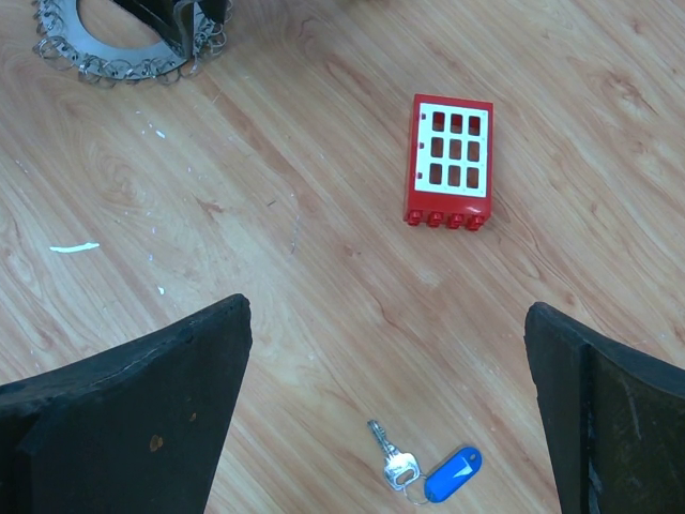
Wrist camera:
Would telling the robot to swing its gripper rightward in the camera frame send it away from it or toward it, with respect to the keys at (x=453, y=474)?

toward it

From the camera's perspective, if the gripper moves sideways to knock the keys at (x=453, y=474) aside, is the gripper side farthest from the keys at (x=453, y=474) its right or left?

left

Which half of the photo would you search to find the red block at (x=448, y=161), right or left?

right

